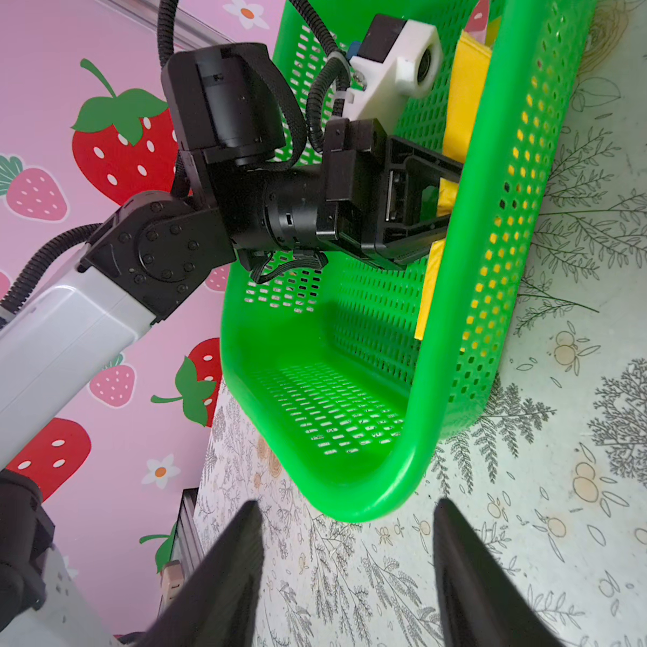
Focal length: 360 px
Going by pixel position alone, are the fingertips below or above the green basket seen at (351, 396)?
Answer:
Below
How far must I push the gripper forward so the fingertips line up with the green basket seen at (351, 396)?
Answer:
Around 6.2 inches
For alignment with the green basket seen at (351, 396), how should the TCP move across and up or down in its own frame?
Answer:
Right by 0.2 inches / down by 3.4 inches
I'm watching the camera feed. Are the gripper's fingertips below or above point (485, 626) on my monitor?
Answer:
Above
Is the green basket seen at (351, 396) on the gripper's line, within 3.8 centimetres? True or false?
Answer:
False
